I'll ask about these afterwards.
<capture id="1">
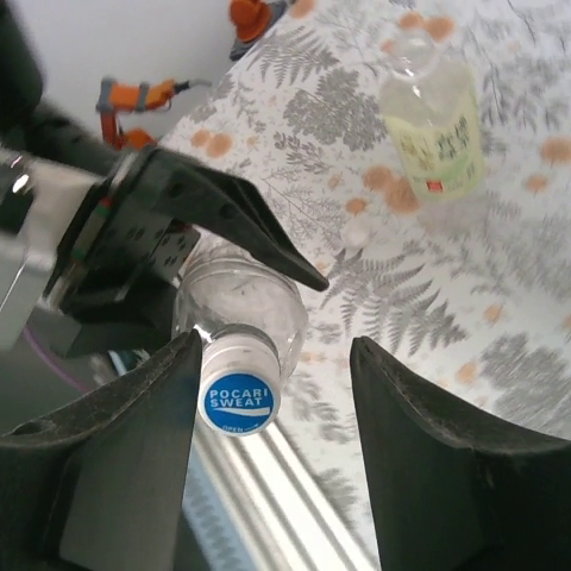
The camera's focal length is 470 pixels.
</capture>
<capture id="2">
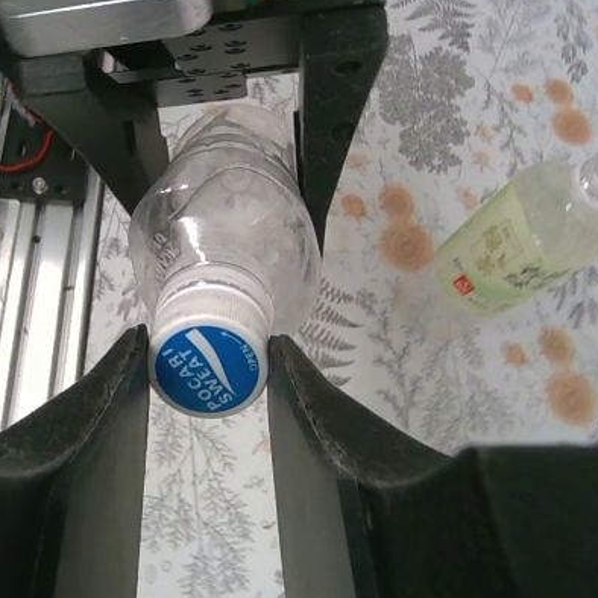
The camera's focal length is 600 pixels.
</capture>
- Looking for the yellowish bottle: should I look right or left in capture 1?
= right
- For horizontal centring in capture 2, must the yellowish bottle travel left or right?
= left
